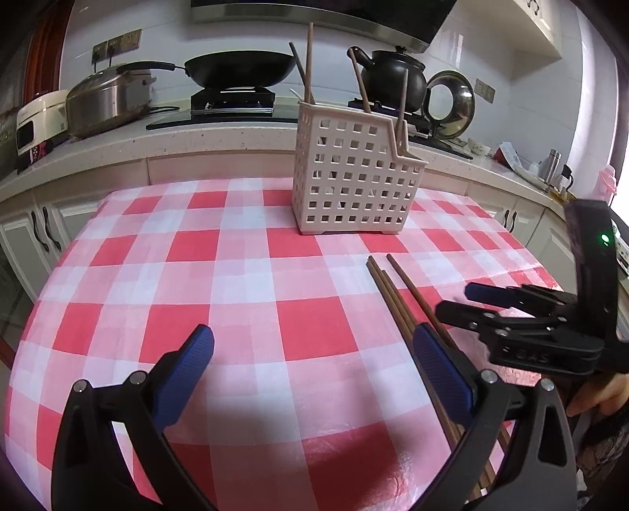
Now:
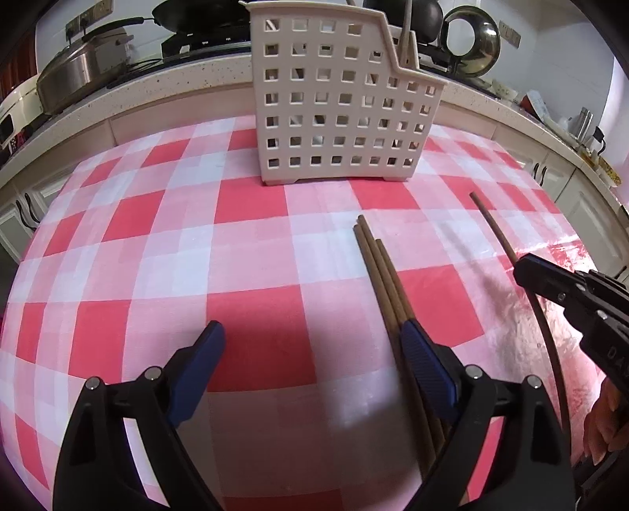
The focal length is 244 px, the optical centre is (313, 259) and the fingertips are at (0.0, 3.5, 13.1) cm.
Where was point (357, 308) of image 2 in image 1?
[375, 310]
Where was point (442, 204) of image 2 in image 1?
[423, 249]
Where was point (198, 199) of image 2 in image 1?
[252, 240]
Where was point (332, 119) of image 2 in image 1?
[352, 191]
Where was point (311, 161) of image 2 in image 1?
[336, 219]
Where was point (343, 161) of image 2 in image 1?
[356, 219]
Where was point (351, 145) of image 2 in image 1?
[362, 209]
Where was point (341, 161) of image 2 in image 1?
[355, 220]
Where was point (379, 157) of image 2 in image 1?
[380, 217]
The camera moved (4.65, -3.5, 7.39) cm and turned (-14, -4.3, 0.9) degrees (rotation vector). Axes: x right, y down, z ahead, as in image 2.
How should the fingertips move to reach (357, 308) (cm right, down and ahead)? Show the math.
In image 1: (375, 310)
Lens distortion: small
With the camera's turn undone = (375, 310) rotated by (14, 4.3, -0.9) degrees = (394, 249)
Shift in y = 249 - 308 = -59 px
Pixels from centre = 249 - 259 = -10 px
Depth = (focal length × move down - pixels from centre × move ahead) / shift = (244 × (-3.5) - (-10) × 7.39) / (-59) = (-854 - (-73.9)) / (-59) = -780.1 / (-59) = 13.2 cm
Right of the camera = (x - centre x) × depth / focal length = (357 - 313) × 13.2 / 244 = 2.4 cm
Down from the camera = (y - centre y) × depth / focal length = (308 - 259) × 13.2 / 244 = 2.7 cm
Offset = (right, down, depth) - fingertips = (2.4, 2.7, 13.2) - (0.0, 3.5, 13.1) = (2.4, -0.8, 0.1) cm
Would closing now pinch that exact spot? maybe
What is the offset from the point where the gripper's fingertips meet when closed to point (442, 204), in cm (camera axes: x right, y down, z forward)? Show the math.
In image 1: (423, 249)
Lens distortion: too large to triangulate
Depth by eye ≈ 20.0 cm
Right of the camera ≈ 12.0 cm
Down from the camera ≈ -5.1 cm
Offset = (right, down, depth) - fingertips = (12.0, -5.1, 20.0) - (0.0, 3.5, 13.1) = (12.0, -8.6, 6.9) cm
Would closing now pinch that exact spot? no
